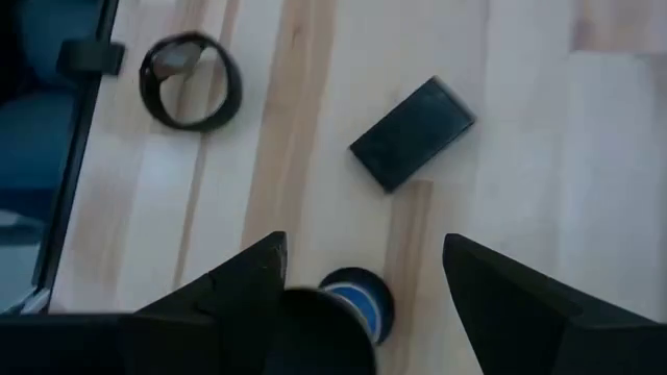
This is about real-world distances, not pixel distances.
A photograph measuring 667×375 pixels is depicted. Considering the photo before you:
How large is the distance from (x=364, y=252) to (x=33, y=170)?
0.26 metres

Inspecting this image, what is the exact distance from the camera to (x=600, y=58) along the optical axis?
18.1cm

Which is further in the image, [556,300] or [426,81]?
[426,81]

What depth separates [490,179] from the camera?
0.18 m

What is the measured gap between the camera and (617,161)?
0.566 ft

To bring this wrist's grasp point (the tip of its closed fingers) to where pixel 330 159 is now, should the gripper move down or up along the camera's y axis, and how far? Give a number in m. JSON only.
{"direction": "up", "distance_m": 0.037}

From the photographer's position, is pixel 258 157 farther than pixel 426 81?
Yes

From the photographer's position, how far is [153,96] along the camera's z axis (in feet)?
0.73

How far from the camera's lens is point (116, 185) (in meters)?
0.24

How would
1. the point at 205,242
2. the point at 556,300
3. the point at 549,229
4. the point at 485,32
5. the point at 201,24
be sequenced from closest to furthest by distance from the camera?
the point at 556,300, the point at 549,229, the point at 485,32, the point at 205,242, the point at 201,24

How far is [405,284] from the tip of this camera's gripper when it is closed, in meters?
0.09

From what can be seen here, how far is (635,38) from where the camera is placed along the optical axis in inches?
7.04

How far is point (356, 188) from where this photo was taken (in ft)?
0.66

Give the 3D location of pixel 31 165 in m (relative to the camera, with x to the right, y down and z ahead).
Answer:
(-0.236, -0.019, 0.262)

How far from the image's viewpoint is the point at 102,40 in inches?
10.32

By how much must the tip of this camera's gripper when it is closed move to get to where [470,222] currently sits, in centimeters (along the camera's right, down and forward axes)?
(6.4, -0.1, 7.5)

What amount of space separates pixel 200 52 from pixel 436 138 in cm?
16.2

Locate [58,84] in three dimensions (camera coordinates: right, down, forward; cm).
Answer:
(-21.9, -8.4, 26.8)

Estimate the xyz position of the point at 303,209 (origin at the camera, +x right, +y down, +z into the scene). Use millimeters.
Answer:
(-18, 12, 207)

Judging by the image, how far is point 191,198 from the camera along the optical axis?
225mm

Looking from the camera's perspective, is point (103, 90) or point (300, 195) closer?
point (300, 195)

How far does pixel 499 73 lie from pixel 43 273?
33.5 cm

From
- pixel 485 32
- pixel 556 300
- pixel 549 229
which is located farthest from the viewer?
pixel 485 32

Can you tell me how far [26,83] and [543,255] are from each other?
1.289ft

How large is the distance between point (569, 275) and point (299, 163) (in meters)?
0.16

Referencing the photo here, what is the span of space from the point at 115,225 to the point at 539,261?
267 millimetres

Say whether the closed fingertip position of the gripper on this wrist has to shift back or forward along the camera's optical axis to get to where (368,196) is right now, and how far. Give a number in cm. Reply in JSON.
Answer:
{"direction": "forward", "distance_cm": 9.0}
